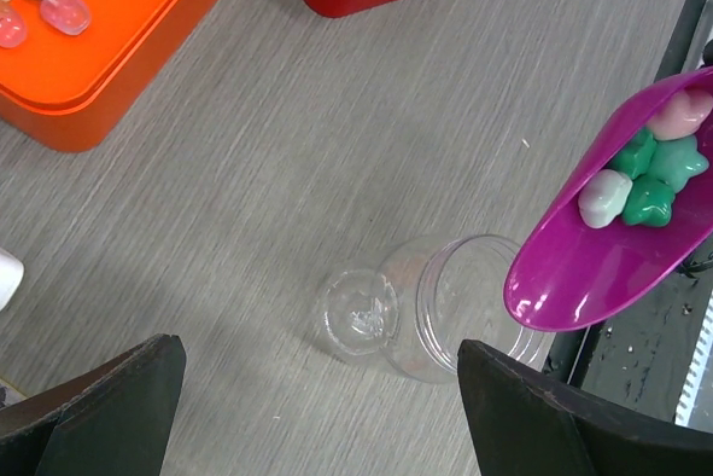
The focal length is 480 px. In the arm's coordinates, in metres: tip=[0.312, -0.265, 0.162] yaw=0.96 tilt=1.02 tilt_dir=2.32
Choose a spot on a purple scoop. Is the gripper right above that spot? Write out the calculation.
Purple scoop: at (576, 274)
Spot straight below the gripper: (241, 344)
Offset right in the image ≈ 0.109 m
Offset up in the image ≈ 0.029 m
Image right, in the arm's axes = (cos(yaw), sin(yaw)) = (cos(0.96), sin(0.96)) = (0.574, 0.819)
Image up, in the arm's axes = (-sin(yaw), cos(yaw)) = (-0.819, 0.574)
Move = offset right * image right + offset up * image up = 0.109 * (0.574, 0.819) + 0.029 * (-0.819, 0.574) = (0.039, 0.106) m
Target = tip + move = (0.312, -0.265) + (0.039, 0.106) = (0.351, -0.159) m
Length of the move = sqrt(0.039^2 + 0.106^2) = 0.113 m
Lined up (within 0.02 m)? 0.113 >= 0.02, so no
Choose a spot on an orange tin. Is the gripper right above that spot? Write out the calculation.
Orange tin: at (64, 87)
Spot straight below the gripper: (241, 344)
Offset right in the image ≈ -0.101 m
Offset up in the image ≈ 0.141 m
Image right, in the arm's axes = (cos(yaw), sin(yaw)) = (cos(0.96), sin(0.96)) = (0.574, 0.819)
Image up, in the arm's axes = (-sin(yaw), cos(yaw)) = (-0.819, 0.574)
Move = offset right * image right + offset up * image up = -0.101 * (0.574, 0.819) + 0.141 * (-0.819, 0.574) = (-0.173, -0.002) m
Target = tip + move = (0.312, -0.265) + (-0.173, -0.002) = (0.139, -0.267) m
Length of the move = sqrt((-0.173)^2 + (-0.002)^2) = 0.173 m
Lined up (within 0.02 m)? 0.173 >= 0.02, so no
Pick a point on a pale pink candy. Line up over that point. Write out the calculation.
Pale pink candy: at (683, 114)
Spot straight below the gripper: (241, 344)
Offset right in the image ≈ 0.138 m
Offset up in the image ≈ 0.088 m
Image right, in the arm's axes = (cos(yaw), sin(yaw)) = (cos(0.96), sin(0.96)) = (0.574, 0.819)
Image up, in the arm's axes = (-sin(yaw), cos(yaw)) = (-0.819, 0.574)
Move = offset right * image right + offset up * image up = 0.138 * (0.574, 0.819) + 0.088 * (-0.819, 0.574) = (0.007, 0.164) m
Target = tip + move = (0.312, -0.265) + (0.007, 0.164) = (0.319, -0.101) m
Length of the move = sqrt(0.007^2 + 0.164^2) = 0.164 m
Lined up before moving (within 0.02 m)? 0.164 >= 0.02, so no
